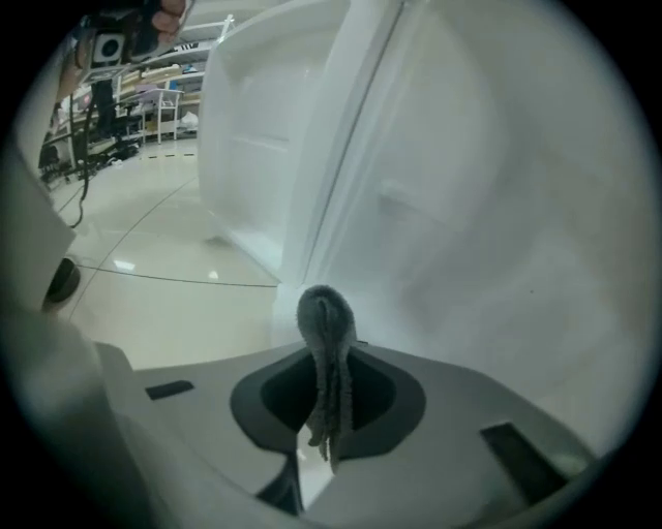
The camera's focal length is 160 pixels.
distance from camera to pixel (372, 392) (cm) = 6
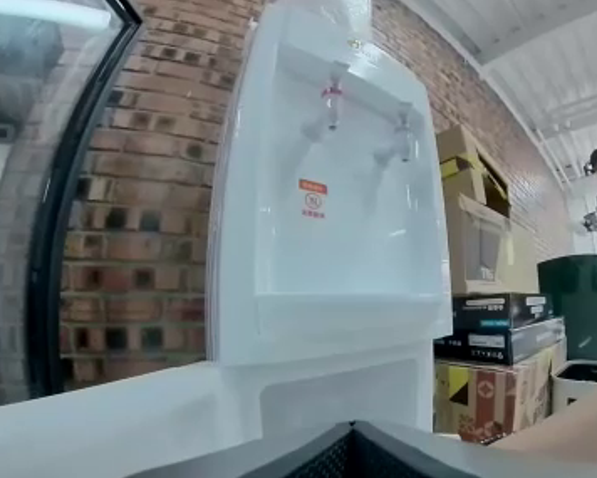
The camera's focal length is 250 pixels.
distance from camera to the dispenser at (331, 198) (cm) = 29
